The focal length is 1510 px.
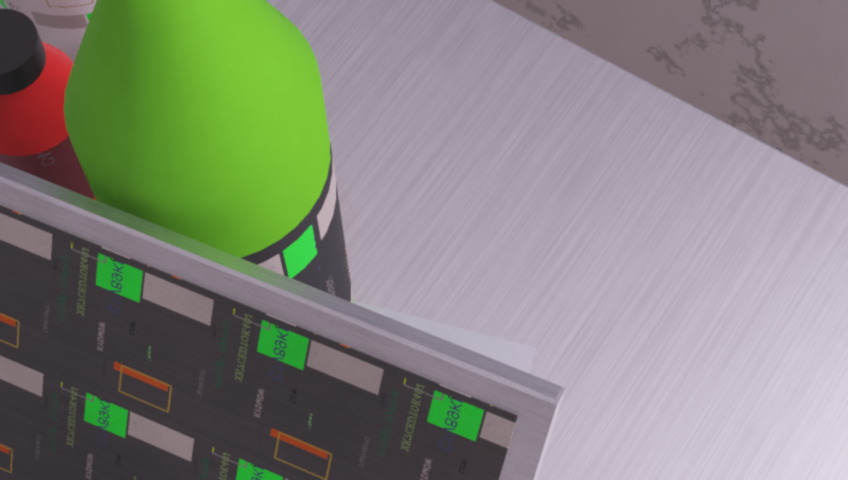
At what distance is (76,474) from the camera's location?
47.2cm

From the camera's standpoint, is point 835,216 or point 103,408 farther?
point 835,216

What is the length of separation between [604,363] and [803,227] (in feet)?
0.347

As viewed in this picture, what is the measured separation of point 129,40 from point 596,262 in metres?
0.280

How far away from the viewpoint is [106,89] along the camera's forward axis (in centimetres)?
41.0

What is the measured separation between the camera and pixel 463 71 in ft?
2.197

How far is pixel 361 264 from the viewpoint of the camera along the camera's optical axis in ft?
2.052

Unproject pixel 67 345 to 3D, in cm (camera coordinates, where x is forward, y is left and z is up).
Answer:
(44.7, 10.6, -3.1)

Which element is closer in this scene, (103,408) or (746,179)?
(103,408)

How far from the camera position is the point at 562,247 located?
2.058 ft

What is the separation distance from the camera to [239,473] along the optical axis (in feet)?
1.461

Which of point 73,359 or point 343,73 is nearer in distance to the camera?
point 73,359

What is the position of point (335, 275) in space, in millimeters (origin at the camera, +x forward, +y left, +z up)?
(521, 31, -12)

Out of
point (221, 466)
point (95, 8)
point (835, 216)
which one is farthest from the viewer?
point (835, 216)

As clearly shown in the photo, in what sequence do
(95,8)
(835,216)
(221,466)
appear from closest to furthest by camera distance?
(95,8), (221,466), (835,216)

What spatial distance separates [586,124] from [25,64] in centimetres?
24.1

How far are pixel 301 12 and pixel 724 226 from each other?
0.214 meters

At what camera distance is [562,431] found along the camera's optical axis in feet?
1.933

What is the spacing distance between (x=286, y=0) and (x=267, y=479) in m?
0.307

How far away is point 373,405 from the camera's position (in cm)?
41.3

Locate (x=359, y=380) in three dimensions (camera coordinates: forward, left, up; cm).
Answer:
(41.1, 1.8, -3.8)

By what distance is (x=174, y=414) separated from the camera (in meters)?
0.444
